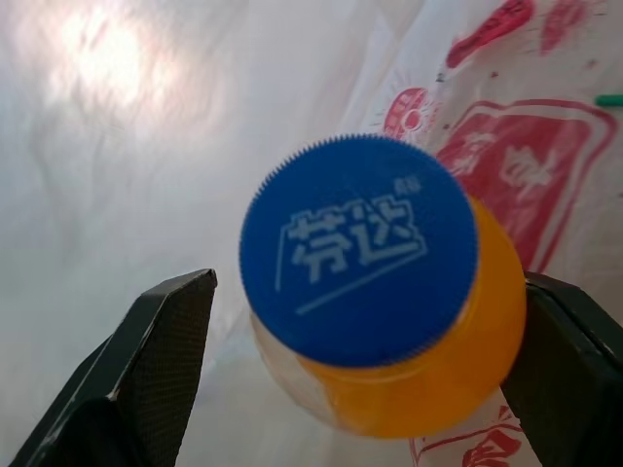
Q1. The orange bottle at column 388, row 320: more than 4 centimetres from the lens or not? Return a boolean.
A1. true

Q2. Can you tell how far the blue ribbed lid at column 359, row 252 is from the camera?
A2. 6.0 centimetres

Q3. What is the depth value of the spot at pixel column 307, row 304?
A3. 6.0 centimetres

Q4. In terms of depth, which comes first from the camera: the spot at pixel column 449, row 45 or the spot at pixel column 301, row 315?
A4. the spot at pixel column 301, row 315

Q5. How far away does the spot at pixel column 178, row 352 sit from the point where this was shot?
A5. 7.6 centimetres

